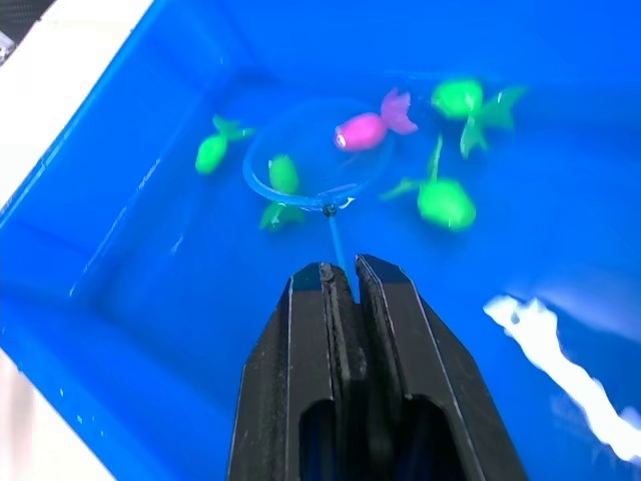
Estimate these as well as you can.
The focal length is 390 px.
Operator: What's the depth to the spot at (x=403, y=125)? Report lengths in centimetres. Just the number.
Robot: 18.0
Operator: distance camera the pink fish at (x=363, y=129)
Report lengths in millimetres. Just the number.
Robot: 178
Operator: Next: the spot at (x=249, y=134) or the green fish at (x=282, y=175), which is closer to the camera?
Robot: green fish at (x=282, y=175)
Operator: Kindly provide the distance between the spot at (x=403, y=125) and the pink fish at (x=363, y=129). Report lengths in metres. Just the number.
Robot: 0.019
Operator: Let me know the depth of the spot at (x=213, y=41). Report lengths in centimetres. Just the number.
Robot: 23.3
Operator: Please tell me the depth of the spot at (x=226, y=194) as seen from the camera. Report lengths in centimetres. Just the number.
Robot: 21.3
